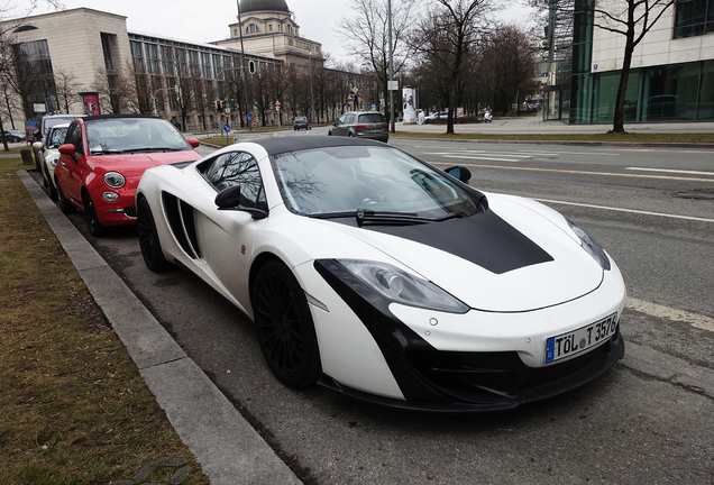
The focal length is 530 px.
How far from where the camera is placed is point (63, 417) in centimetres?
260

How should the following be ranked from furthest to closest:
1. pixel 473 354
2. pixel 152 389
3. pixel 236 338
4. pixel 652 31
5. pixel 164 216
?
1. pixel 652 31
2. pixel 164 216
3. pixel 236 338
4. pixel 152 389
5. pixel 473 354

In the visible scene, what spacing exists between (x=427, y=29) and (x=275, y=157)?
31713mm

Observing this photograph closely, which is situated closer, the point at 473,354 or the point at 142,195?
the point at 473,354

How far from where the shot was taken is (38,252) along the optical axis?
5895mm

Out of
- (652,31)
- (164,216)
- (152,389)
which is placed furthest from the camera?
(652,31)

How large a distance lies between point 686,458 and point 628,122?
32729mm

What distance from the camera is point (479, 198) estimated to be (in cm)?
356

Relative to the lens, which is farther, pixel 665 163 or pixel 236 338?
pixel 665 163

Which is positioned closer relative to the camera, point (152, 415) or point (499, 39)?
point (152, 415)

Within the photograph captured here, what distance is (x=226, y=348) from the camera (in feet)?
11.4

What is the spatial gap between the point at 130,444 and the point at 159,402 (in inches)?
13.4

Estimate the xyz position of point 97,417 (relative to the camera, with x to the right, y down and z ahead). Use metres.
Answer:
(-1.28, 0.86, 2.60)

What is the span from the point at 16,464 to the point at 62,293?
2.52 m

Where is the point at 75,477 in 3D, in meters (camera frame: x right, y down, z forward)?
(-1.14, 0.96, 2.14)

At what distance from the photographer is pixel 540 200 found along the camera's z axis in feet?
27.0

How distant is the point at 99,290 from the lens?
14.6ft

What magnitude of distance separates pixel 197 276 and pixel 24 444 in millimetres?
2030

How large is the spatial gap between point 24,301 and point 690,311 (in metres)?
5.07

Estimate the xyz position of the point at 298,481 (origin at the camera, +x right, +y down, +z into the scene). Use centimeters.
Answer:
(-24, 96, 211)

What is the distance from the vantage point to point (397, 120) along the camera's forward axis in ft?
250

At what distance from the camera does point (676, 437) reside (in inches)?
90.7

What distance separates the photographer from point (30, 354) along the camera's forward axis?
331cm
